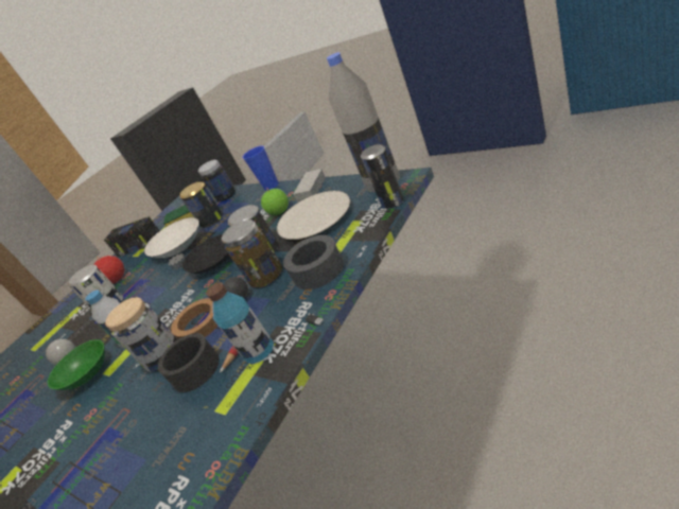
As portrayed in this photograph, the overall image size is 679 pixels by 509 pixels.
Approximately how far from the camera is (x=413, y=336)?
1.618 m

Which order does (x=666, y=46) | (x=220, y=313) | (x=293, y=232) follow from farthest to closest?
1. (x=666, y=46)
2. (x=293, y=232)
3. (x=220, y=313)

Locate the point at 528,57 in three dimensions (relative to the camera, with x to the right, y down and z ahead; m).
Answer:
(0.789, -0.820, 2.013)

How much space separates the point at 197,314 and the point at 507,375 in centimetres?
87.3

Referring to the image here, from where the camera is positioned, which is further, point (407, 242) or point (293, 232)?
point (407, 242)

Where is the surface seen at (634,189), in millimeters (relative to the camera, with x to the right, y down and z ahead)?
(1075, -237, 1758)

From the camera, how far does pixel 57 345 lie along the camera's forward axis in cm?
104.5

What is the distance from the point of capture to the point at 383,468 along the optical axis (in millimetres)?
1291

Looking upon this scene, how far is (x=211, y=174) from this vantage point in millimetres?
1410

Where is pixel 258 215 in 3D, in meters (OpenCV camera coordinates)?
(-0.177, -0.084, 1.052)

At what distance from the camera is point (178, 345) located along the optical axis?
2.900ft

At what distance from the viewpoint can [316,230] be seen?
108.3 centimetres

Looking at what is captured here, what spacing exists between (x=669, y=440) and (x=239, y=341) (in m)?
0.982

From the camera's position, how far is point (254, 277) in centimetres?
98.4

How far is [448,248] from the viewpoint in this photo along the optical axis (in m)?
1.910

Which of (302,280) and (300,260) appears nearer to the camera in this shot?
(302,280)

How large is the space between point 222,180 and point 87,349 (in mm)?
607

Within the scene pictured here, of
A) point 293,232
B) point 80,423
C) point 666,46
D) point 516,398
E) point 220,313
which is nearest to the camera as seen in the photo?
point 220,313

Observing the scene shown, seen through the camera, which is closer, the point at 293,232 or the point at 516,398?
the point at 293,232

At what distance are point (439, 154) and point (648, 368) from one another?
1.568 m

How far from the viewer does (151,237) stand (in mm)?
1399

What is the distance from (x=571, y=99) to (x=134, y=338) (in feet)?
7.308

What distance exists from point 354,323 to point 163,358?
0.993 m
